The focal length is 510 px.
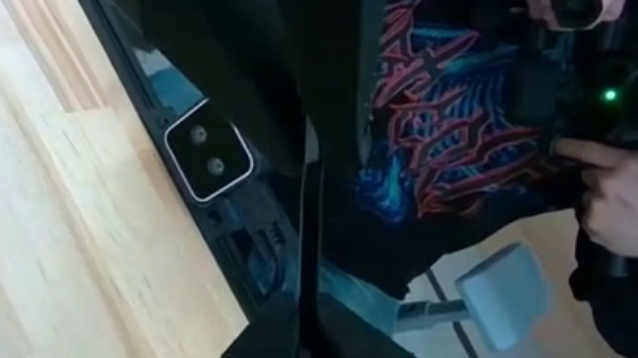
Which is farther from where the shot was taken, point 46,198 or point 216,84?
point 46,198

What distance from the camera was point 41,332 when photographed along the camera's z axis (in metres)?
0.190

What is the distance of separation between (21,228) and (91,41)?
0.127 m

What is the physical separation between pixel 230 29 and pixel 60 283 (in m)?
0.177

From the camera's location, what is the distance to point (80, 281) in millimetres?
214

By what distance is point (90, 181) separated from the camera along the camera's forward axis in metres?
0.241

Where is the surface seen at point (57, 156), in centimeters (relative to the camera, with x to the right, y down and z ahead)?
(-12.6, -1.1, 23.3)

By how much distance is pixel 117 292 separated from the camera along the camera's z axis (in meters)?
0.226

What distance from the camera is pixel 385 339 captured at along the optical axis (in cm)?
8.0

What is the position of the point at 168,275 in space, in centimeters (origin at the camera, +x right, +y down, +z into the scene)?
(-7.8, 5.0, 25.4)

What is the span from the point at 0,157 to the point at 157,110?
0.099 meters

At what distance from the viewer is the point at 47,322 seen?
194mm

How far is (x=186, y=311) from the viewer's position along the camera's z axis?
0.827ft

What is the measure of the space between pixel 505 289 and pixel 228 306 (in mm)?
608

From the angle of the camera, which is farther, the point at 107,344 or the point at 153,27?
the point at 107,344

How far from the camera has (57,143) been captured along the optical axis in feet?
0.774

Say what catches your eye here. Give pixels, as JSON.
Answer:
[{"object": "ziptie", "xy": [310, 204]}, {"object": "thin dark strip", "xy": [310, 273]}]

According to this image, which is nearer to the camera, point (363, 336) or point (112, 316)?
point (363, 336)
